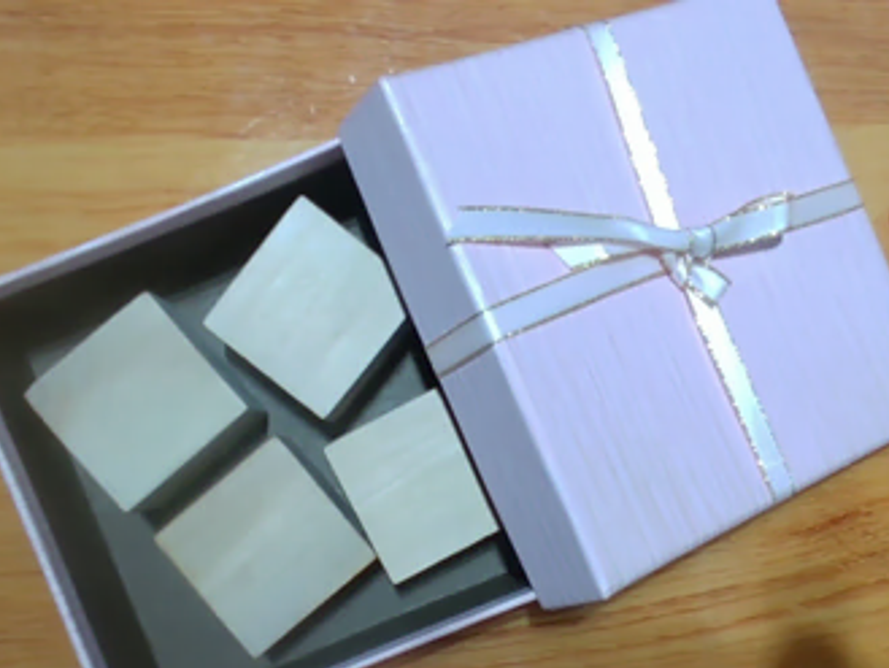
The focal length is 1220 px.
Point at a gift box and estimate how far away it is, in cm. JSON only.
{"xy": [590, 179], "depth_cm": 34.6}
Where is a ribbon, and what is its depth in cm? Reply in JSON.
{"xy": [625, 252], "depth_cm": 34.6}
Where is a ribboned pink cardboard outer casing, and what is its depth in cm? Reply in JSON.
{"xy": [595, 417], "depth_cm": 33.4}
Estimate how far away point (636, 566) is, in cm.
33.1
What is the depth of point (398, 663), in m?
0.427
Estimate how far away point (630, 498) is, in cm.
33.4
